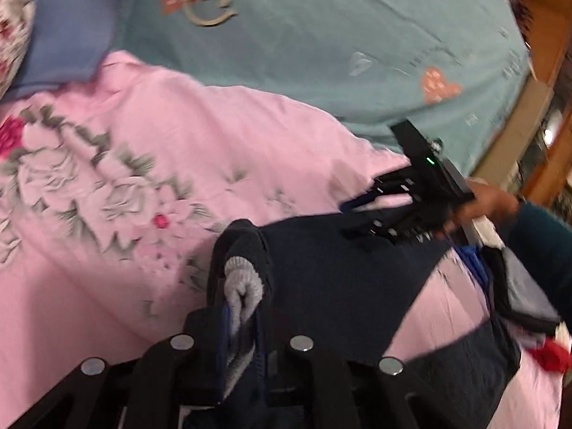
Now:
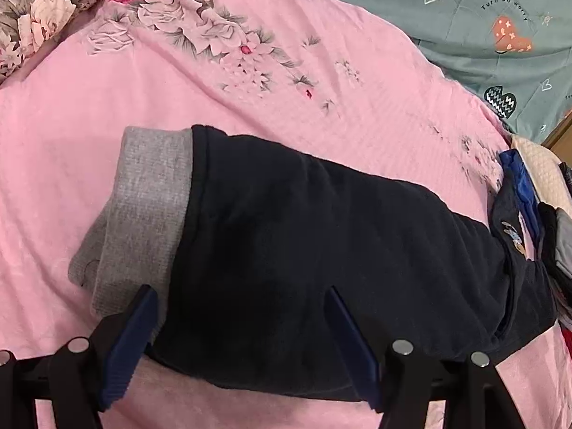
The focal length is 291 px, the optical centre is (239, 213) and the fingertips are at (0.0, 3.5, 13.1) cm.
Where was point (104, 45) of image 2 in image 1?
out of view
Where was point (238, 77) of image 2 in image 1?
[161, 279]
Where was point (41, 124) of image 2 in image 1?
out of view
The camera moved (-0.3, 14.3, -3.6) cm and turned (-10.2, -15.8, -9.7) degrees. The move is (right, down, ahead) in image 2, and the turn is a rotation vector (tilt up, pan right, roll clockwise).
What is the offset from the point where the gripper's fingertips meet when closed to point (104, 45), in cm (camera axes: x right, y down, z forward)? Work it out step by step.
Same point in image 1: out of view, so can't triangulate
Depth ≈ 23.6 cm
Right of the camera ≈ -13.6 cm
Down from the camera ≈ -17.1 cm
Offset = (right, down, depth) - fingertips = (-13.6, -17.1, 23.6) - (0.0, 3.5, 13.1) = (-13.6, -20.6, 10.5) cm
If I closed now, would that point be between the fingertips? no
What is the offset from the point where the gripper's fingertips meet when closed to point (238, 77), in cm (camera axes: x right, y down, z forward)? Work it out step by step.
Same point in image 1: (161, 279)
Lens distortion: too large to triangulate
Depth ≈ 26.8 cm
Right of the camera ≈ -0.1 cm
Down from the camera ≈ -13.7 cm
Offset = (right, down, depth) - fingertips = (-0.1, -13.7, 26.8) - (0.0, 3.5, 13.1) = (-0.1, -17.2, 13.7) cm
If I closed now, would that point be between the fingertips? no
